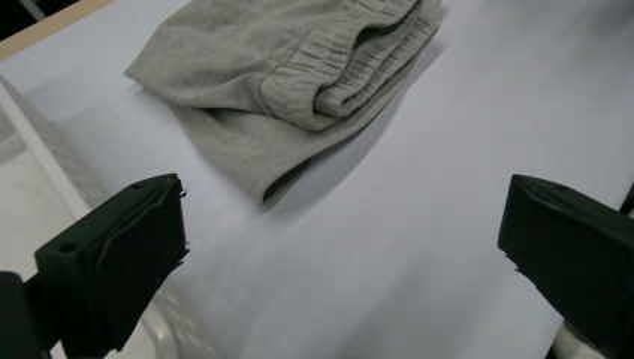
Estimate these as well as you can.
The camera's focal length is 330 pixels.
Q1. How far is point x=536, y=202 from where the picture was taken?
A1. 7.6 centimeters

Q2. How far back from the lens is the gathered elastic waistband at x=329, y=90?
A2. 20.6 centimeters

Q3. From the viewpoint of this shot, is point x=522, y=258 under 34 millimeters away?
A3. No

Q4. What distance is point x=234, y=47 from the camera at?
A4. 26.5 centimeters

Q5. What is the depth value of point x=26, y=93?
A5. 29.6 centimeters

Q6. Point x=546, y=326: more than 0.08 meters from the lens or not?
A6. Yes

